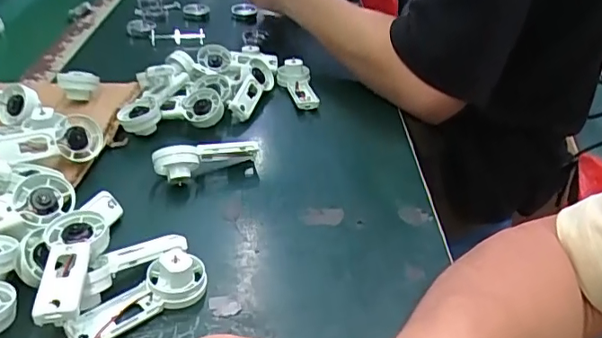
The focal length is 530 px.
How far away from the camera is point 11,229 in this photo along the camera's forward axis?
0.362m

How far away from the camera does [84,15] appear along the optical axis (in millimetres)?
765

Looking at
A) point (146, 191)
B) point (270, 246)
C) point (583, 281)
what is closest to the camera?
point (583, 281)

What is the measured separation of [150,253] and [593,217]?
28.6 centimetres

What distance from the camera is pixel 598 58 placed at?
2.314 ft

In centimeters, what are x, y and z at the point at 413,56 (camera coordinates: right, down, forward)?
(10.8, -10.8, 50.6)

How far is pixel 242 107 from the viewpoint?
53.1 centimetres

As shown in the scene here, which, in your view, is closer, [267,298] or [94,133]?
[267,298]

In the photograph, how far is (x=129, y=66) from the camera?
29.44 inches

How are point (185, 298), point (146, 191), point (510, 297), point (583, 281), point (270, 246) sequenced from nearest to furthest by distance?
point (510, 297), point (583, 281), point (185, 298), point (270, 246), point (146, 191)

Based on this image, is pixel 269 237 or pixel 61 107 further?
pixel 61 107

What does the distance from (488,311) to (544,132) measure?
1.775ft

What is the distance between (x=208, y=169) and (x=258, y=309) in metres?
0.165

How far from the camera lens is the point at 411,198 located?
0.450 meters

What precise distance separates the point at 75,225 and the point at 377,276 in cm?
21.3

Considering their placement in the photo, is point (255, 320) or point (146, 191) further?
point (146, 191)

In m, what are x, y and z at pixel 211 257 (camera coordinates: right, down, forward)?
(-0.065, 0.064, 0.384)

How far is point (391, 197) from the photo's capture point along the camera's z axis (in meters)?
0.453

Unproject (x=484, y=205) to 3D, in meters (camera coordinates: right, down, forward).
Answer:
(0.258, 0.051, 0.740)

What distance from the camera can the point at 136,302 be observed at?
34.9 centimetres

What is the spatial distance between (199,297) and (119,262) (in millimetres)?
59

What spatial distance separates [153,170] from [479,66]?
1.092 feet

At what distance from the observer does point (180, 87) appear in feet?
1.759
